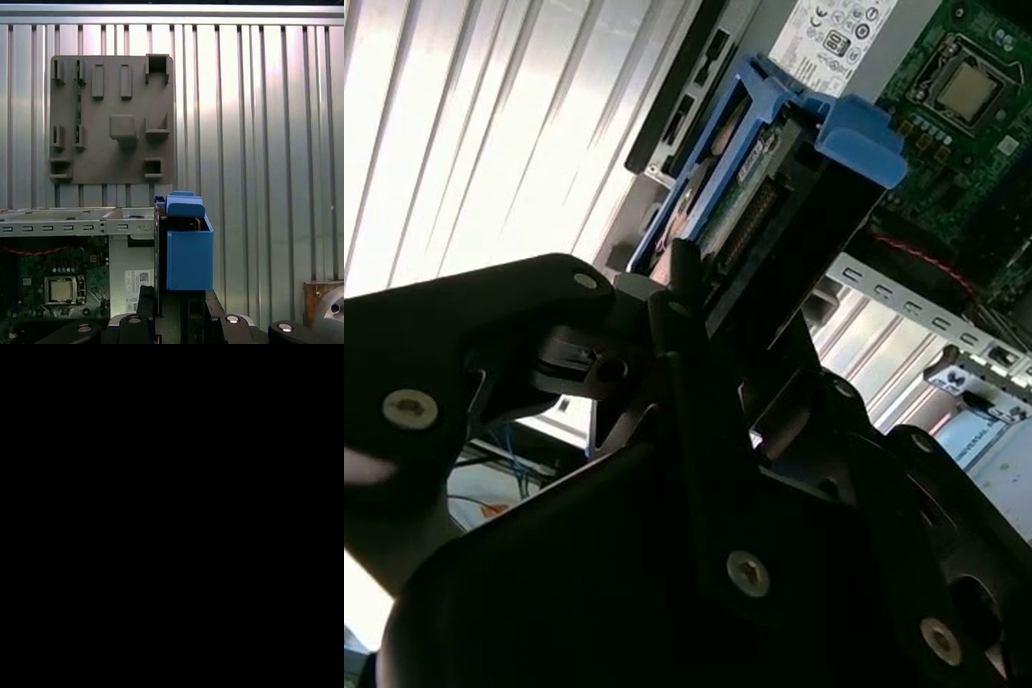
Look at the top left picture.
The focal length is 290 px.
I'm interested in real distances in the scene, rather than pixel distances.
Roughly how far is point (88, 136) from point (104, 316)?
29.5 centimetres

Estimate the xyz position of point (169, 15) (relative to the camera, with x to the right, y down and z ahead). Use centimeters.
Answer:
(-0.4, -27.5, 51.2)

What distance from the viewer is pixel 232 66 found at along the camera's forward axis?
51.7 cm

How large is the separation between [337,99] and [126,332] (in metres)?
0.56

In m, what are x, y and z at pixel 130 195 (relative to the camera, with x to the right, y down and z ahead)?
(-0.070, 0.040, 0.491)

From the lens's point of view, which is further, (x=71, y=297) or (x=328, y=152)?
(x=328, y=152)

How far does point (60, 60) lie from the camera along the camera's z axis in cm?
47.0

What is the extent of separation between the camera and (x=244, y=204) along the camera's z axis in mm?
505

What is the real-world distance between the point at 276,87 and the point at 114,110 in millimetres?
287

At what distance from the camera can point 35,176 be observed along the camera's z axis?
0.48 meters

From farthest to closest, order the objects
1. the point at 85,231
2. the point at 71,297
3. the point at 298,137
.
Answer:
the point at 298,137 → the point at 71,297 → the point at 85,231

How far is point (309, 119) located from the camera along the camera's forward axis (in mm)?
522

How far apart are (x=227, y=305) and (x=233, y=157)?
252mm

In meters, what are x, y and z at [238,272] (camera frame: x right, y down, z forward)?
(0.113, 0.172, 0.499)

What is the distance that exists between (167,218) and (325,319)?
0.47 m

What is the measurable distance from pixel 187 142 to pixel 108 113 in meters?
0.14

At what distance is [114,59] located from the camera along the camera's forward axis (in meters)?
0.49

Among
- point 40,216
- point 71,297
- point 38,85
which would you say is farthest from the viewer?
point 38,85

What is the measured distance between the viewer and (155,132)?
45.5 cm

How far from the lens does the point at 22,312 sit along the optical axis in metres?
0.45

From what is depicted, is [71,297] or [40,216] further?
[71,297]

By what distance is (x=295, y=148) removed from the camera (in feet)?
1.70

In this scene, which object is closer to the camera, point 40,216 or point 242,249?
point 40,216
